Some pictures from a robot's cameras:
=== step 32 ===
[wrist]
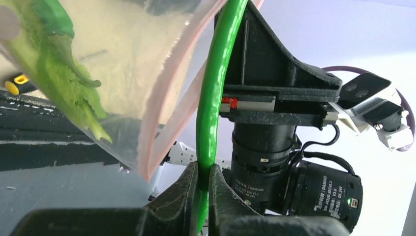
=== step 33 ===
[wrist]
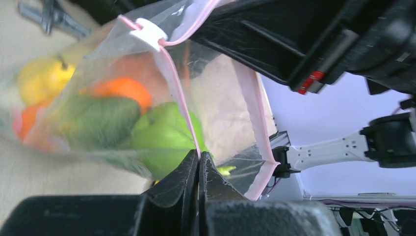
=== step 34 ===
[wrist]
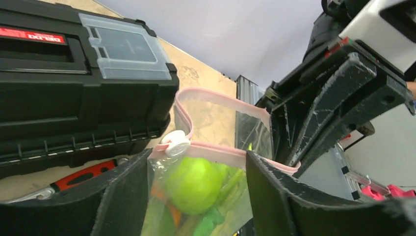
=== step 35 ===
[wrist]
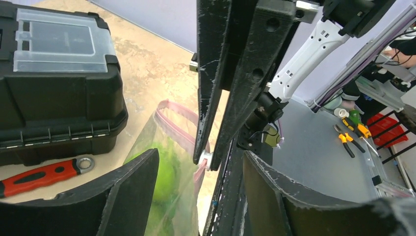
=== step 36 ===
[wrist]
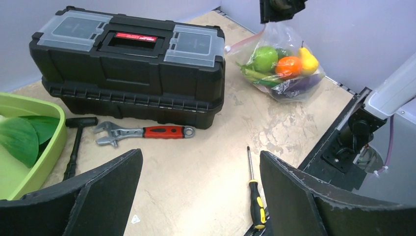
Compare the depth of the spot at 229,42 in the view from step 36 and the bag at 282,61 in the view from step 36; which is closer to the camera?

The bag at 282,61 in the view from step 36

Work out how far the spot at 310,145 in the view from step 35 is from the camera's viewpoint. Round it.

71 cm

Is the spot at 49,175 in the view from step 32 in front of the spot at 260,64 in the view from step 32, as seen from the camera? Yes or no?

No

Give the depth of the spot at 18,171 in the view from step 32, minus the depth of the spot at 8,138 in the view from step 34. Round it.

11 cm

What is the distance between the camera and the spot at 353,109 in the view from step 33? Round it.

74 cm

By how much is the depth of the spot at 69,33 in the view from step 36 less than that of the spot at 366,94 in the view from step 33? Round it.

26 cm

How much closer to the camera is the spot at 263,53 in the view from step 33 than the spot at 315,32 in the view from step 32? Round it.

72 cm

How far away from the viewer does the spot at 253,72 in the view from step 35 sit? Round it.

14 cm

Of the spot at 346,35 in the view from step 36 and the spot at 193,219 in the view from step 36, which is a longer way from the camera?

The spot at 346,35 in the view from step 36

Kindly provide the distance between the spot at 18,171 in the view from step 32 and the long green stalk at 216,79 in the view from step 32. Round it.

43 cm

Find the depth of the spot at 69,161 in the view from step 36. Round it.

48 cm

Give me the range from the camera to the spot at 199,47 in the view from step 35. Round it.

14 cm

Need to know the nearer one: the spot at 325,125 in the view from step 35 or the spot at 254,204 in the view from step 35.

The spot at 254,204 in the view from step 35

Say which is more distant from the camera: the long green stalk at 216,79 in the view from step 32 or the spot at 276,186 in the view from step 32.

The spot at 276,186 in the view from step 32

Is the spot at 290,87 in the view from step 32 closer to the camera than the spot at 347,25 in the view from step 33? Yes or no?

No

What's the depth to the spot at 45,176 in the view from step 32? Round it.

40 cm

